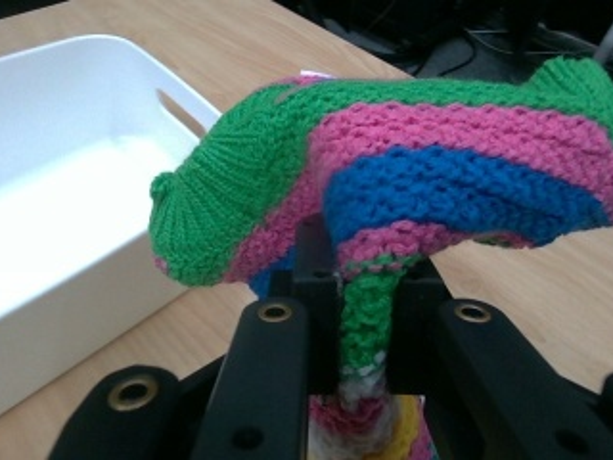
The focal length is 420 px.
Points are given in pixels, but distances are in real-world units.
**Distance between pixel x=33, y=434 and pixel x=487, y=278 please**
305mm.

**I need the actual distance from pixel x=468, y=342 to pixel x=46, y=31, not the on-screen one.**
616mm.

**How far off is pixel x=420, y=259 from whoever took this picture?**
77mm.

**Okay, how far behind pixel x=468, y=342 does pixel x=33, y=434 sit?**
168mm.

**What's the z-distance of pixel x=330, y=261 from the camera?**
78mm.

